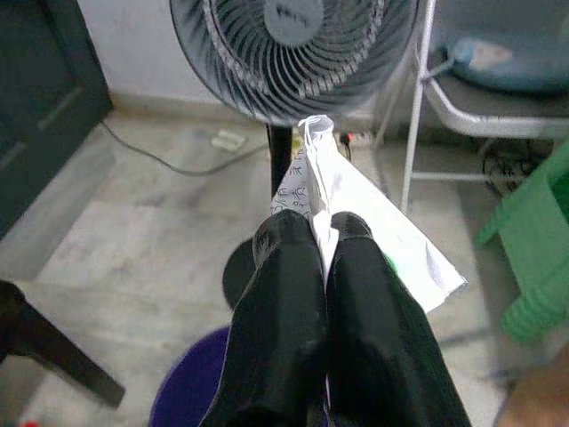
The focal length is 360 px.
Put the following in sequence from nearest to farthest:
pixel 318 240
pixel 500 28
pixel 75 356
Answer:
pixel 318 240 → pixel 75 356 → pixel 500 28

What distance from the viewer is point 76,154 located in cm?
117.0

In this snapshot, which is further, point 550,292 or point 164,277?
point 164,277

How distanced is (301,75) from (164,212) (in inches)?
28.41

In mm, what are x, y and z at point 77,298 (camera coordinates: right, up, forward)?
(-485, -208, 851)

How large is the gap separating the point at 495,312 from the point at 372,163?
561 millimetres

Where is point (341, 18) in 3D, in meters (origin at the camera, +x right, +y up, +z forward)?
(0.061, 0.200, 0.374)

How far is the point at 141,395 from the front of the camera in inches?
28.61

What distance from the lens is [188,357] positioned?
50.4cm

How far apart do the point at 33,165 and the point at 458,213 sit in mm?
1216

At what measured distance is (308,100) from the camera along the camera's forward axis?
17.06 inches

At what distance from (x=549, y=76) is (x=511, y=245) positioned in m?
0.38

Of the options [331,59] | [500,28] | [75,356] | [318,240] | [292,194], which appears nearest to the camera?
[318,240]

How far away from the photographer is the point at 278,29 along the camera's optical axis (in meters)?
0.37

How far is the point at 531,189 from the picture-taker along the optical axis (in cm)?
81.9

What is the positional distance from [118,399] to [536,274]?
0.90 meters

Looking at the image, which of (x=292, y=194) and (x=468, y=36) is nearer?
(x=292, y=194)

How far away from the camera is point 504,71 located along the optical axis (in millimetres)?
773

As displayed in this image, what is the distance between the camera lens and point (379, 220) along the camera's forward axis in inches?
4.16

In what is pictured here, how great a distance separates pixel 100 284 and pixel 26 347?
17.05 inches

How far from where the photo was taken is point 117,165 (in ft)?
3.76

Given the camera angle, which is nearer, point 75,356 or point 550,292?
point 75,356

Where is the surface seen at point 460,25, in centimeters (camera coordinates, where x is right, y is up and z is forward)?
(44.1, 46.2, 89.8)
